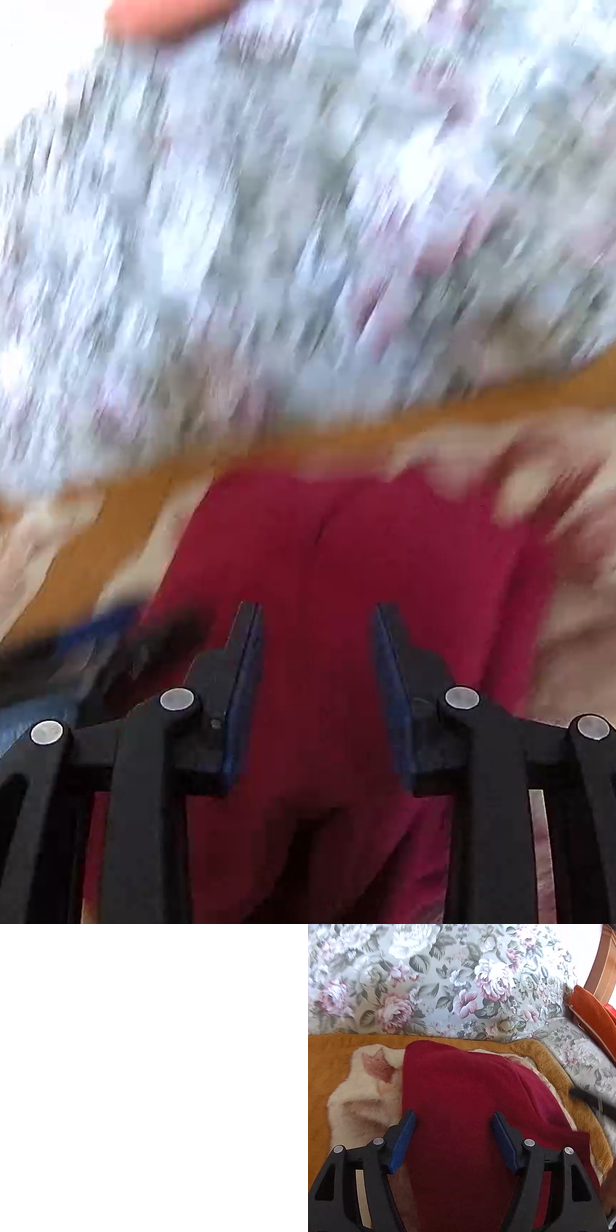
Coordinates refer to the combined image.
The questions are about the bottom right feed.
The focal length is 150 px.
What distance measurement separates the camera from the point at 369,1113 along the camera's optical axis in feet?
0.452

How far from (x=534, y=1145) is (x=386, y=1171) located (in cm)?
8.4

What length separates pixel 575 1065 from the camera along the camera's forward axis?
0.290 meters

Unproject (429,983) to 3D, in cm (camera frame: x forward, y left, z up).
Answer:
(25.1, 6.5, 19.6)

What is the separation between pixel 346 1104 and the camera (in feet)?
0.438

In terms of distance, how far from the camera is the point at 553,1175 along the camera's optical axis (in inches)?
2.31

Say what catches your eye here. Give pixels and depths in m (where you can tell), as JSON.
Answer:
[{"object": "floral bedspread", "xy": [431, 983], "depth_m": 0.253}, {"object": "dark red garment", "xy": [467, 1094], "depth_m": 0.140}, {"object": "orange-red cushion", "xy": [602, 1026]}]

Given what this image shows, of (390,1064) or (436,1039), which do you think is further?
(436,1039)

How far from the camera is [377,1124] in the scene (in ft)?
0.435

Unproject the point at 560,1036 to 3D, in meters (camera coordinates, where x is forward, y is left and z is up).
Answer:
(0.348, -0.292, 0.120)

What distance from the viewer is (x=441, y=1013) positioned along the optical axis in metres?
0.291

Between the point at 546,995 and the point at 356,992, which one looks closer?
the point at 356,992

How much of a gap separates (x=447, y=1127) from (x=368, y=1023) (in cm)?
27.2

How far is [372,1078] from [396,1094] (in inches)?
1.87

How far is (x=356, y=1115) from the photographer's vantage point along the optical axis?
0.129 meters

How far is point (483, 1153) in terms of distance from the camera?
10.3 cm

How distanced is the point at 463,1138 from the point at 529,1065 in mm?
269

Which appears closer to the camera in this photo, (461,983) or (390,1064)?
(390,1064)
